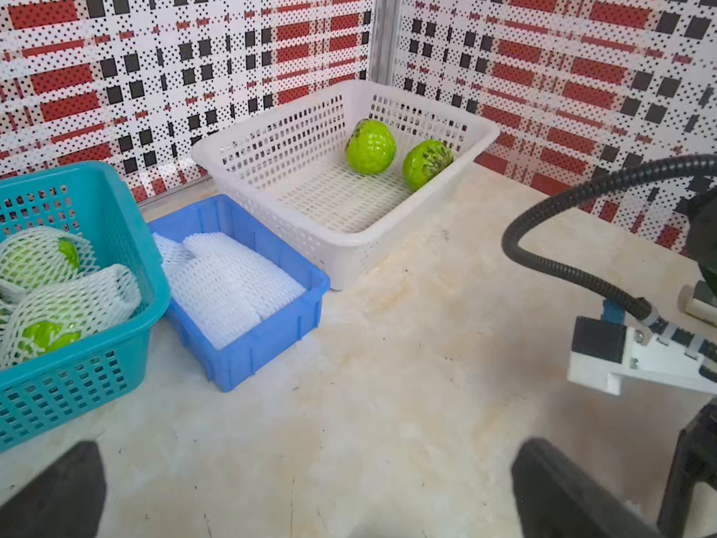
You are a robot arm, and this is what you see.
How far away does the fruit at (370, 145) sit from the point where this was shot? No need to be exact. Around 62cm
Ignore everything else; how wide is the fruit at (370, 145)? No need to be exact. Around 7cm
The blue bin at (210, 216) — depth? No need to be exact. Around 51cm
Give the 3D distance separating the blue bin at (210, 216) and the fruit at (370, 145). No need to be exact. Around 25cm
